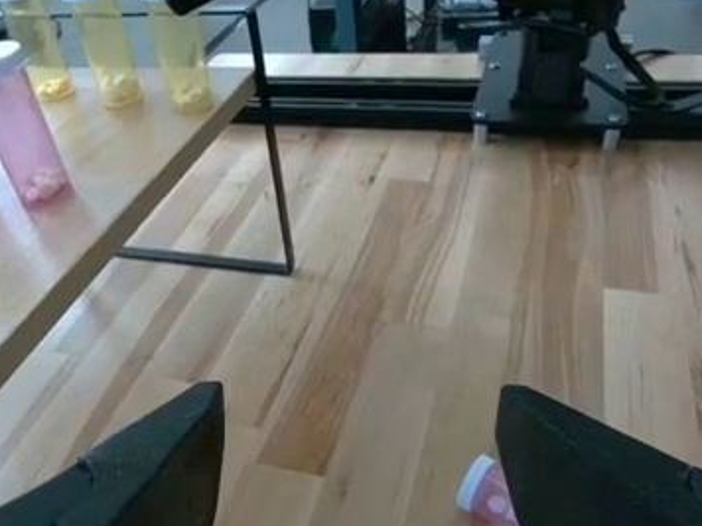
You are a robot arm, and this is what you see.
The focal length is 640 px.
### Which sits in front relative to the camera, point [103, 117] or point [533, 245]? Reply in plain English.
Point [103, 117] and point [533, 245] differ in depth, and the closer of them is point [103, 117].

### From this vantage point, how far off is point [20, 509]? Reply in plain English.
Point [20, 509] has a depth from the camera of 6.0 cm.

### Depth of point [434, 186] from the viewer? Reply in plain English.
Point [434, 186] sits 52.5 cm from the camera.

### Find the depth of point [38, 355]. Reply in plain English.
Looking through the camera, point [38, 355] is about 40.5 cm away.

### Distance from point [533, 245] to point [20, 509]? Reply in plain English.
A string stretched from point [20, 509] to point [533, 245] would measure 42.6 cm.

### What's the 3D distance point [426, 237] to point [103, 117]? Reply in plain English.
Going straight from point [426, 237] to point [103, 117] covers 23.8 cm.

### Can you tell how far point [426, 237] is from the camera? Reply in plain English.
Along the camera's viewing axis, point [426, 237] is 47.1 cm out.

